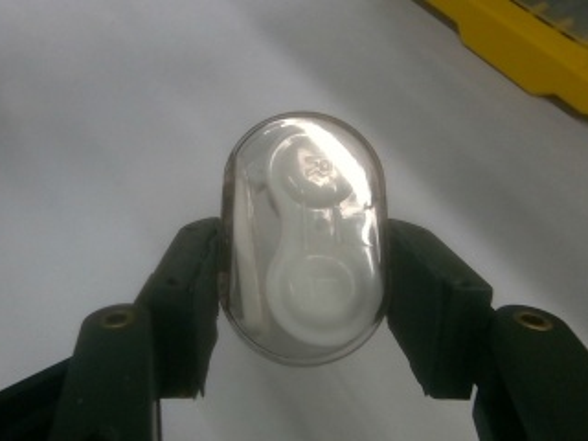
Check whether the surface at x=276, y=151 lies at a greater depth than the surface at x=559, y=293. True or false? False
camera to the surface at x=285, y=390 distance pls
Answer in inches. 5.8
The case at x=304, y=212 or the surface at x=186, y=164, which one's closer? case at x=304, y=212
